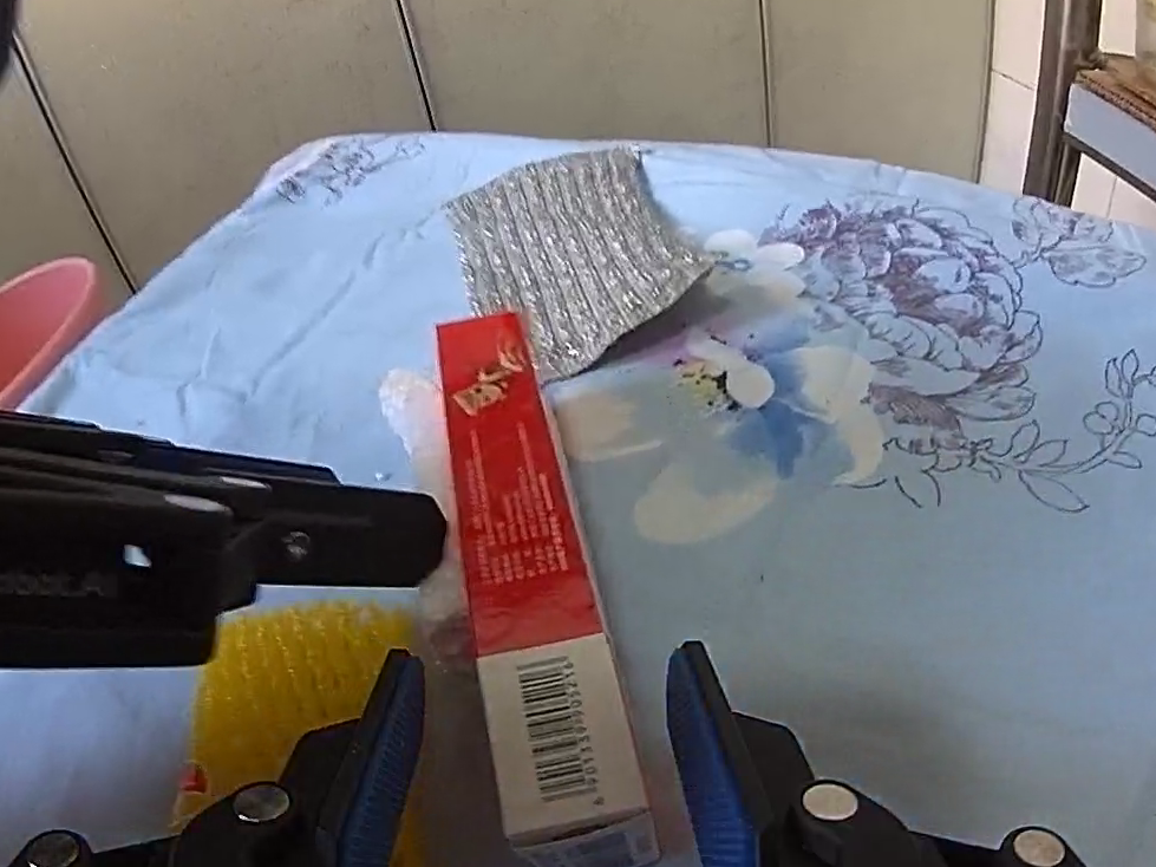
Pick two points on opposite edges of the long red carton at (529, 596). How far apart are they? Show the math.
True span ≈ 2.4 cm
Edges: (467, 608), (594, 584)
Span in the image = √((594 − 467)² + (608 − 584)²) = 129 px
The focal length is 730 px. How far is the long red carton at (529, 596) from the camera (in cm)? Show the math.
Distance = focal length × true span / span in the image = 730 × 2.4 / 129 = 13.6 cm
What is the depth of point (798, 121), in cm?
79.4
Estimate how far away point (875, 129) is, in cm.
81.6
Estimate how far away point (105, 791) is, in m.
0.155
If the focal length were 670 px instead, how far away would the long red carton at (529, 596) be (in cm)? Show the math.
Distance = focal length × true span / span in the image = 670 × 2.4 / 129 = 12.5 cm
